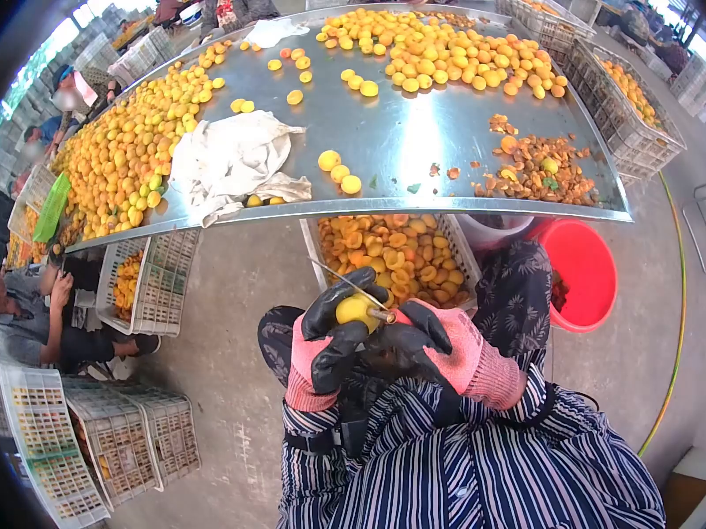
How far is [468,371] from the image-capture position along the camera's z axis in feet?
0.677

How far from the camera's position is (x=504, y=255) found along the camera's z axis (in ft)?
1.443

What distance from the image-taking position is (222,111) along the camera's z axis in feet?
2.231

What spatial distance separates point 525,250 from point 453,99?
453mm

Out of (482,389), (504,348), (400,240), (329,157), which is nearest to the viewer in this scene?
(482,389)

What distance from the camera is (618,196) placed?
438 millimetres

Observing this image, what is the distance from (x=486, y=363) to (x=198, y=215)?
552 mm

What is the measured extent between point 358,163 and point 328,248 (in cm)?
30.4

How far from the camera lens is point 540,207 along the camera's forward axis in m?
0.415

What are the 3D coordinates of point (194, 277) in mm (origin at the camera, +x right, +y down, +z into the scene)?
(-674, 48, 1010)

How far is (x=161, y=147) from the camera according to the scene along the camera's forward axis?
622 mm

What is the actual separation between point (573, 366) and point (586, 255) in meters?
0.415

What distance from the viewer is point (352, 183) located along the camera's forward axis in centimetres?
50.8

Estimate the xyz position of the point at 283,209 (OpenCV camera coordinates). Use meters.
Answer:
(-0.130, -0.102, 0.486)

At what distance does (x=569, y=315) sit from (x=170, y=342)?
5.116 feet

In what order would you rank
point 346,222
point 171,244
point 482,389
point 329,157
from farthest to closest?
point 171,244 → point 346,222 → point 329,157 → point 482,389

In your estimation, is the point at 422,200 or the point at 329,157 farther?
the point at 329,157

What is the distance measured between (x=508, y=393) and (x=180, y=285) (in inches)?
45.53

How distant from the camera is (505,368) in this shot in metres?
0.217

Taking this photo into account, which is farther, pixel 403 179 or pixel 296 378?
pixel 403 179

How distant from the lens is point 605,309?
51.4cm

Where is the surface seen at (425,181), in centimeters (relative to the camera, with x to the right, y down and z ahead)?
(14.3, -16.9, 51.6)

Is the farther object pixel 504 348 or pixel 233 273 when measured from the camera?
pixel 233 273
